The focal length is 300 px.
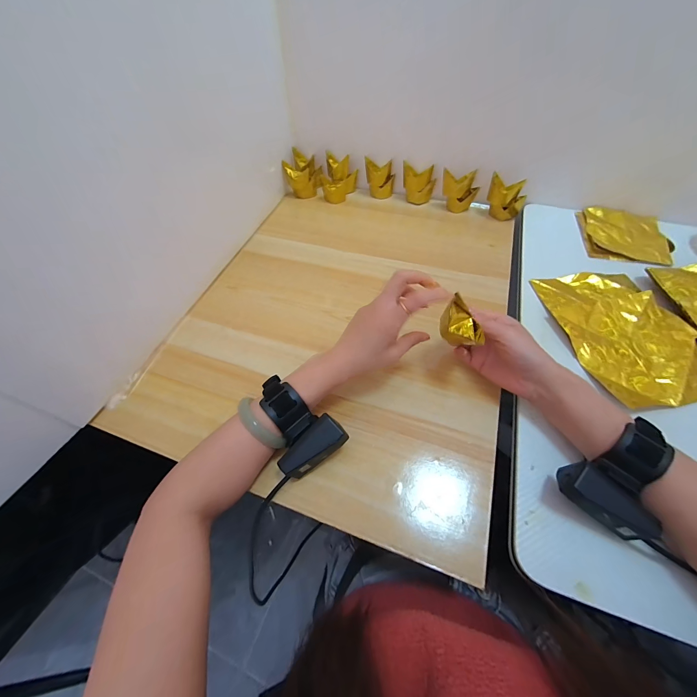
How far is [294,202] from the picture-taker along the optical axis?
0.628m

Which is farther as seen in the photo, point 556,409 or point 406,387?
point 406,387

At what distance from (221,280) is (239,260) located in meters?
0.054

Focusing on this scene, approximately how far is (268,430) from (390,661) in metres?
0.189

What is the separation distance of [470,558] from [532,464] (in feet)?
0.364

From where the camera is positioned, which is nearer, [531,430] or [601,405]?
[601,405]

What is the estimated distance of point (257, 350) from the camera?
411mm

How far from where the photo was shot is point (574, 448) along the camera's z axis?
0.299m

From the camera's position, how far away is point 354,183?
0.615m

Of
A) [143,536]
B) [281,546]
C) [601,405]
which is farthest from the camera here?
[281,546]

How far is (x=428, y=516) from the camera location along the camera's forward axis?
0.290 m

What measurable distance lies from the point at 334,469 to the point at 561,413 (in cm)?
23.5

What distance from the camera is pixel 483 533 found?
0.278m

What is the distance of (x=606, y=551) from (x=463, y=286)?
341mm

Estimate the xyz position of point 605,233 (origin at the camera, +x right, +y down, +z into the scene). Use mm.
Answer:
(436, -196, 504)

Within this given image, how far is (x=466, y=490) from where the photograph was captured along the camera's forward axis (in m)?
0.298

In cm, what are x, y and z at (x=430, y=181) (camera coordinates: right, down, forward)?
(15.7, -31.8, 56.3)

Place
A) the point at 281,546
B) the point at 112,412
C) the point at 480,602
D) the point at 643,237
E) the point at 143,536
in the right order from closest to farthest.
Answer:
the point at 143,536, the point at 480,602, the point at 112,412, the point at 643,237, the point at 281,546

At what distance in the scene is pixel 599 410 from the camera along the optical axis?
276 millimetres

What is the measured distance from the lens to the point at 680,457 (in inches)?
9.71

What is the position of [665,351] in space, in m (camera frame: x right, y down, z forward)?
(0.389, 0.004, 0.363)

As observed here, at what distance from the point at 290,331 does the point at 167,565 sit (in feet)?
0.937

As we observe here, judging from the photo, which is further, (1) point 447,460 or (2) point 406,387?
(2) point 406,387
